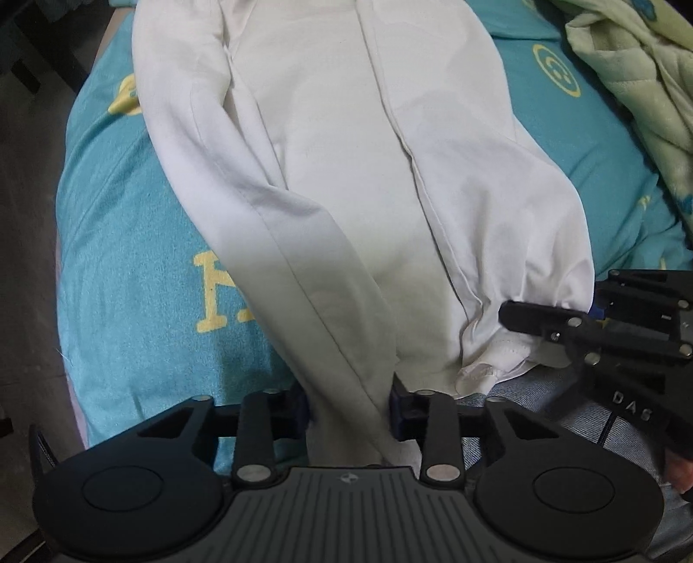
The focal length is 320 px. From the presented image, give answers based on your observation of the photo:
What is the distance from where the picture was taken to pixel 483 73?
19.8 cm

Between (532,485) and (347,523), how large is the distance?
36 mm

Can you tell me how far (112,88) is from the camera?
181mm

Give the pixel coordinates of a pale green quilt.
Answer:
(637, 86)

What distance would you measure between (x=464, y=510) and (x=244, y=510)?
0.04 metres

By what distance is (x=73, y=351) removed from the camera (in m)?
0.16

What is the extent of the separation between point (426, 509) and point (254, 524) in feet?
0.10

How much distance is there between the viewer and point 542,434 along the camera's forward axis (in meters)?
0.07

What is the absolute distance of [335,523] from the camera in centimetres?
4.4

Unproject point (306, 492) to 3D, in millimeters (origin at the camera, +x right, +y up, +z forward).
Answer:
(-8, -36, 53)

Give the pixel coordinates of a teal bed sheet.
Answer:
[143, 242]

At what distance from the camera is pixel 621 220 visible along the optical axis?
245 millimetres

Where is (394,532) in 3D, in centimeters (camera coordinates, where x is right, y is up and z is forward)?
(0.7, -3.7, 4.2)

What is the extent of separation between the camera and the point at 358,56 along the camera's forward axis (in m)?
0.18

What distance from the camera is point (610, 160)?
0.26 meters
